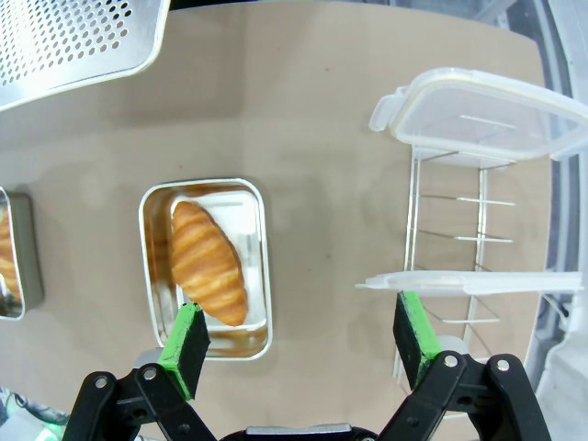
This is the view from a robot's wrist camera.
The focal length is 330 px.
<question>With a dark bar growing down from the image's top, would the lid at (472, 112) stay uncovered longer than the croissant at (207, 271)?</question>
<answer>no</answer>
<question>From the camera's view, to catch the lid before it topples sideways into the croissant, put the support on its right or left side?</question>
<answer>left</answer>
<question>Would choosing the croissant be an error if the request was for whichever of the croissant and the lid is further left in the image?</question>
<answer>no</answer>
